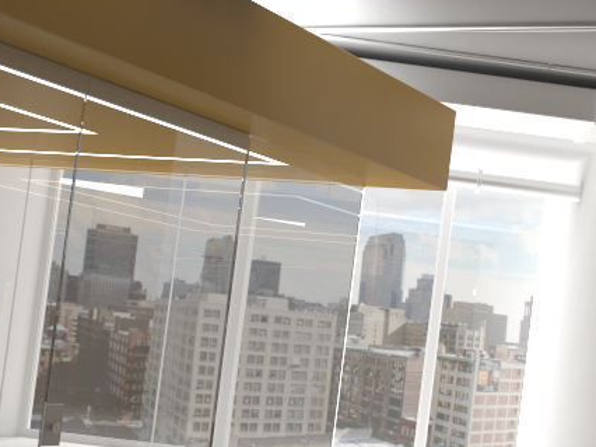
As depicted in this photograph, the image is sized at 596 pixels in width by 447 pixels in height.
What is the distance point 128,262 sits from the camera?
7.98 metres

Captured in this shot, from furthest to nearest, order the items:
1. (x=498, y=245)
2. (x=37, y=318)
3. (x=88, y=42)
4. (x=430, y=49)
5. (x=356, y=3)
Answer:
(x=498, y=245)
(x=430, y=49)
(x=356, y=3)
(x=37, y=318)
(x=88, y=42)

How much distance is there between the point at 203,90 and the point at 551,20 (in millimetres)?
3117

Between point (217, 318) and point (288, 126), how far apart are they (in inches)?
57.1

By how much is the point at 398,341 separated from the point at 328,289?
25.8 ft

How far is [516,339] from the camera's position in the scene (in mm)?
17703

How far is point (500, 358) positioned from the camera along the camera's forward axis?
17.7m

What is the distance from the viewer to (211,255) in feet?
28.6

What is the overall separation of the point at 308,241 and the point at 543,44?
8.32ft

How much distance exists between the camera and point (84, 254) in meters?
7.64

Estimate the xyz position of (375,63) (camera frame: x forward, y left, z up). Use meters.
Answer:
(11.12, -0.70, 1.41)

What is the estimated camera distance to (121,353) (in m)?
7.97

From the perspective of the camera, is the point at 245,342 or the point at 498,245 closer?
the point at 245,342

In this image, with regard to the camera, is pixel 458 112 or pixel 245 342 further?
pixel 458 112

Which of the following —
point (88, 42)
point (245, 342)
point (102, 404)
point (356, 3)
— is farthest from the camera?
point (356, 3)

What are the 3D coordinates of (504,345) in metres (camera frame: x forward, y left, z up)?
(17.71, -2.98, -1.76)

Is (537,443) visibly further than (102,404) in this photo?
Yes

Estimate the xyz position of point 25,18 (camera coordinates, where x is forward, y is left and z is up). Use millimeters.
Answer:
(6437, 1353, 1016)

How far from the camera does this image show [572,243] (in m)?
15.4

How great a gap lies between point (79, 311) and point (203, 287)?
4.09 feet

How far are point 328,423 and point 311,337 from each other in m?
0.82

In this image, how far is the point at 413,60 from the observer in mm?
11387

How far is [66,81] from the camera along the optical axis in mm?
7423
